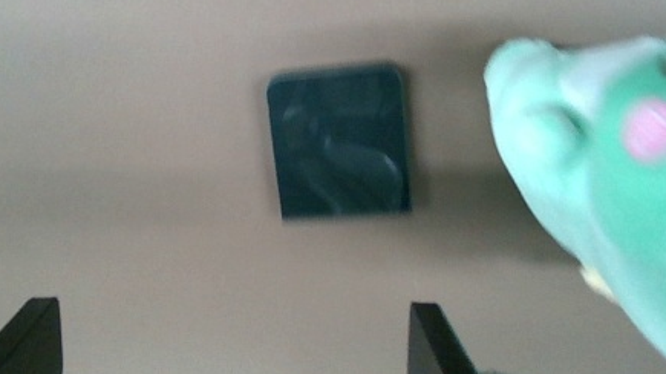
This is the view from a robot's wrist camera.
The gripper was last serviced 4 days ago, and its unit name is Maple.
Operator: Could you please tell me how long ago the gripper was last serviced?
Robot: The gripper was last serviced 4 days ago.
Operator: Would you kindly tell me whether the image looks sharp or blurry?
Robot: The image looks rather soft and blurry.
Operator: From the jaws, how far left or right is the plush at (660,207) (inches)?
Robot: 4.6 in to the right
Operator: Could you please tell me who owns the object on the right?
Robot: Sorry, I can't tell from the photo.
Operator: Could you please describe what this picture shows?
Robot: A dark, glossy, roughly square object lies on a plain pale surface, with part of a mint-green plush toy with a pink spot at the right.
